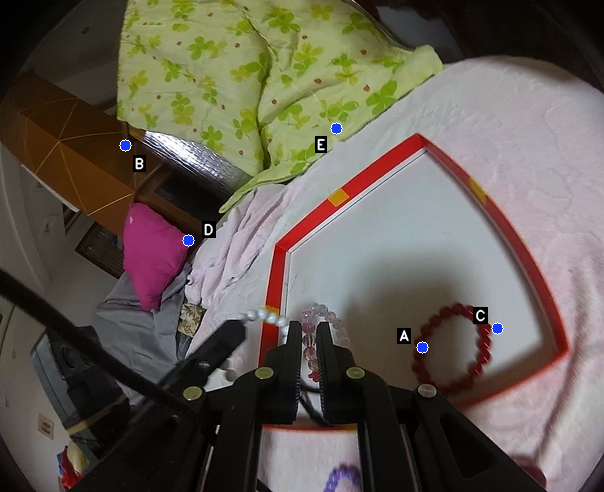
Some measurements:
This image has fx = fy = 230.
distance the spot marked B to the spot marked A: 52.3 inches
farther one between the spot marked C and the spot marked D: The spot marked D
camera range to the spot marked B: 30.0 inches
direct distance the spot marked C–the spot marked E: 21.3 inches
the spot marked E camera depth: 19.4 inches
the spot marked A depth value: 5.6 inches
